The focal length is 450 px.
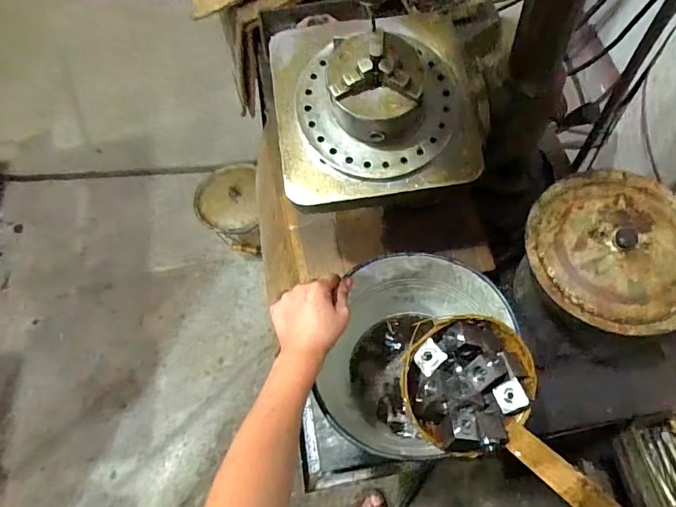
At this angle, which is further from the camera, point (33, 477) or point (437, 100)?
point (33, 477)

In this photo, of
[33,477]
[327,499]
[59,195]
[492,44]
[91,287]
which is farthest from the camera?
[59,195]

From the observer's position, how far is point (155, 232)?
1.794m

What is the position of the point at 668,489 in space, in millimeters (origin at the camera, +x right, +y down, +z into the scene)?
(606, 432, 729)

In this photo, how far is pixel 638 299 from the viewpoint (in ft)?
1.773

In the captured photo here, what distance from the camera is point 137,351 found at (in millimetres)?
1553

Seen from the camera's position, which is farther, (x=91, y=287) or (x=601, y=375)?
(x=91, y=287)

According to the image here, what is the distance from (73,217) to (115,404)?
0.822 meters

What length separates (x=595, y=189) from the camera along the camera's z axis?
0.625 metres

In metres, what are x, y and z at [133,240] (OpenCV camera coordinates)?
(-0.730, -0.042, 1.766)

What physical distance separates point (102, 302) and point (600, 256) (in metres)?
1.597

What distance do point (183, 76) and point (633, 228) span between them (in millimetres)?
1792

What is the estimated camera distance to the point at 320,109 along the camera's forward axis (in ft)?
2.008

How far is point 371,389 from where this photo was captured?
63.4cm

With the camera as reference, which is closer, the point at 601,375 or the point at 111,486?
the point at 601,375

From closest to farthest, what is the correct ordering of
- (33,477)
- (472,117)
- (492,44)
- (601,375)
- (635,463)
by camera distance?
1. (472,117)
2. (601,375)
3. (635,463)
4. (492,44)
5. (33,477)

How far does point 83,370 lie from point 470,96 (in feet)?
4.898

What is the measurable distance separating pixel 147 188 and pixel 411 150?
1509 mm

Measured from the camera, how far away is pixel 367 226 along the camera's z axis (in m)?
0.780

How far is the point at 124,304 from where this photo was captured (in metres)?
1.640

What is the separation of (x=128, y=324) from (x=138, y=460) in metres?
0.439

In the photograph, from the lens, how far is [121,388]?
149.6 centimetres

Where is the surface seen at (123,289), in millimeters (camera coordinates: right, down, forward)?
(-725, 126, 1667)
